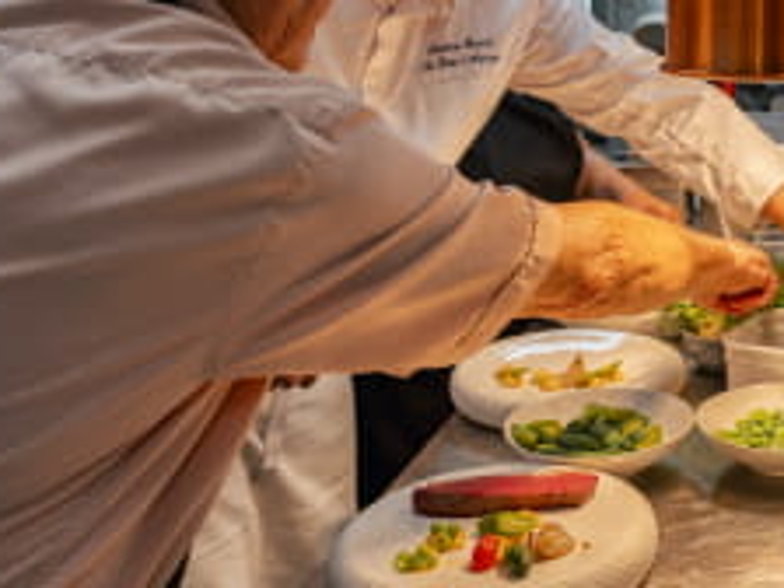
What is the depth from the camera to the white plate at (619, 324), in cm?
273.9
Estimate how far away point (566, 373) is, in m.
2.393
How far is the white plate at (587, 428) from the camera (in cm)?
209.3
